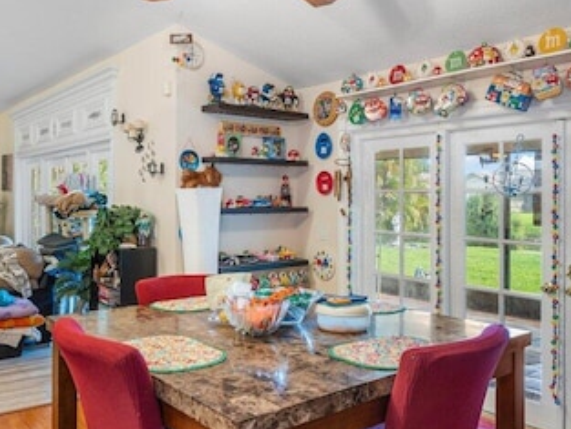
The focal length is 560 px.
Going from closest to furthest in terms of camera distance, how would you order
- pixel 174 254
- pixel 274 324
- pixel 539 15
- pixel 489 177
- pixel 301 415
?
pixel 301 415, pixel 274 324, pixel 539 15, pixel 489 177, pixel 174 254

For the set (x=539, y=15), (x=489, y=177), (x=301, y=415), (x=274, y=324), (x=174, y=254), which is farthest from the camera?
(x=174, y=254)

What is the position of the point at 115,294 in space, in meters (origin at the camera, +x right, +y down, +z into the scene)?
(-1.23, 0.58, 4.05)

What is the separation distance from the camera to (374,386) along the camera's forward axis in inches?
58.2

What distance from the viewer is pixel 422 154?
12.4 ft

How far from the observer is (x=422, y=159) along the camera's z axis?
3.77m

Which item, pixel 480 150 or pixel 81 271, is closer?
pixel 480 150

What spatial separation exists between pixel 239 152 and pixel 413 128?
4.27ft

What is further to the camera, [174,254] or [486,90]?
[174,254]

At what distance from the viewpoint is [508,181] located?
3329 mm

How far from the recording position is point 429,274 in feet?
12.3

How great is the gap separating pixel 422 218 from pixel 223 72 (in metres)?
1.80

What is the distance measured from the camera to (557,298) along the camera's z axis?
3.16m

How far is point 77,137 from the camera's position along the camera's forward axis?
5546 millimetres

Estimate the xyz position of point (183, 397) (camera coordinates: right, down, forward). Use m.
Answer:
(-0.25, 0.44, 1.36)

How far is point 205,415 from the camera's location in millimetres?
1278

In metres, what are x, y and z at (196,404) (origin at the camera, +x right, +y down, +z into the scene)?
(-0.21, 0.44, 1.31)

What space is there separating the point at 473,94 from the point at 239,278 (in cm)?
200

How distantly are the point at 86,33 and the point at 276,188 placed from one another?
1.94 m

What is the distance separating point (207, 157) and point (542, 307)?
2395 millimetres

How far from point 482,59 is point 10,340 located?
3979mm

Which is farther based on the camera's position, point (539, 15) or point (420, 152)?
point (420, 152)

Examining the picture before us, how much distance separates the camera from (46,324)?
4690mm
